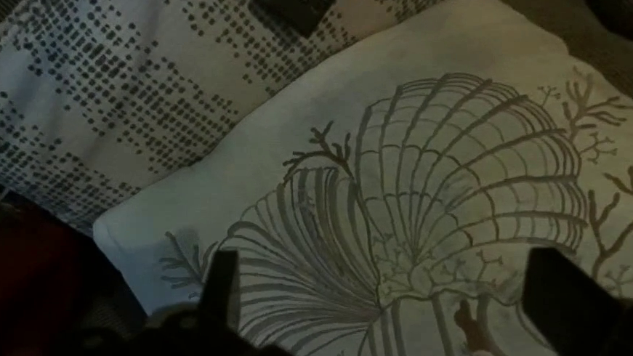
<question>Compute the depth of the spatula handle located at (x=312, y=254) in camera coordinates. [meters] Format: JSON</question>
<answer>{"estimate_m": null}</answer>
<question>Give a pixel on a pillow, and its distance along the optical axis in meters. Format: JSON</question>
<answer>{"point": [441, 184], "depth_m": 0.370}</answer>
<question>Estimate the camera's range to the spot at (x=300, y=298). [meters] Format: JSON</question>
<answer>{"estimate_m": 0.372}</answer>
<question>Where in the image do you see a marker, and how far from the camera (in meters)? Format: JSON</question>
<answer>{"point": null, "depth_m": null}</answer>
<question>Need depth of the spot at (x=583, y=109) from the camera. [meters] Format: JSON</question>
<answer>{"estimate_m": 0.384}</answer>
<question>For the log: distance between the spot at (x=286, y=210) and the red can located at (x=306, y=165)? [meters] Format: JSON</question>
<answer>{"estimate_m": null}</answer>
